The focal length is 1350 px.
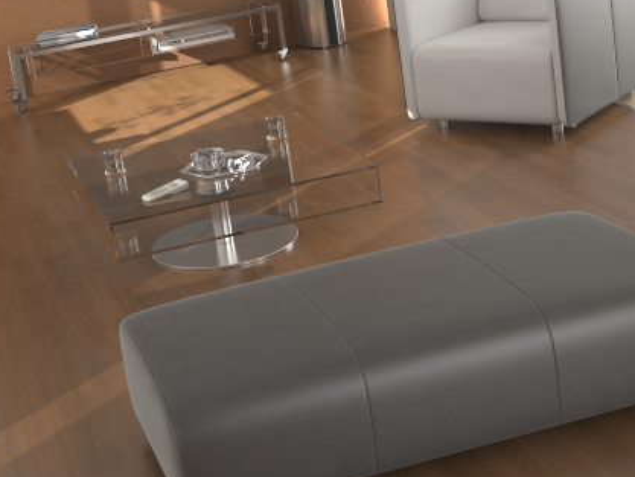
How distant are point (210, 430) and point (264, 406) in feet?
0.40

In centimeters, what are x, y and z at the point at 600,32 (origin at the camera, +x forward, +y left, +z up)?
(557, -115, 84)

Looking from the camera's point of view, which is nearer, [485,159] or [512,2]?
[485,159]

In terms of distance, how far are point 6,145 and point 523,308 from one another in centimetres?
418

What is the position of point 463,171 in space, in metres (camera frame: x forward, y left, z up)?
(5.25, -0.56, 0.26)

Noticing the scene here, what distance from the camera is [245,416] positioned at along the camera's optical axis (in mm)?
2865

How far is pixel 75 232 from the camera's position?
515cm

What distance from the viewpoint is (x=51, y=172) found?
6054 millimetres

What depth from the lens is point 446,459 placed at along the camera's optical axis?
3169mm

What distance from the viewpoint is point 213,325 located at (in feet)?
10.4

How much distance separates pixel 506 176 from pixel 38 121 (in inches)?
118

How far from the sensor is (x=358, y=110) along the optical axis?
640cm

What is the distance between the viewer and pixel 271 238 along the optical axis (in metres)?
4.76

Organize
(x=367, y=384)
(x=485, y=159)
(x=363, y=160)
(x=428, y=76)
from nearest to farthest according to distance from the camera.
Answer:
(x=367, y=384) → (x=363, y=160) → (x=485, y=159) → (x=428, y=76)

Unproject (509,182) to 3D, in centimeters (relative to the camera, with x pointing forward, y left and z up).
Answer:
(505, -70, 21)

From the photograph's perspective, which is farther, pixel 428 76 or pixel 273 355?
pixel 428 76

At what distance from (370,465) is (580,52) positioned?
9.52 ft

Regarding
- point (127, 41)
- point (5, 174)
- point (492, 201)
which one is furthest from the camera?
point (127, 41)

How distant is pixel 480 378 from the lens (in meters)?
3.01

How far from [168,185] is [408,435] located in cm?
170

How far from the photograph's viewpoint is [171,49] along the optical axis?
760 cm

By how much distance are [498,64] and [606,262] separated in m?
2.39

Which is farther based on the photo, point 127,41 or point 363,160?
point 127,41
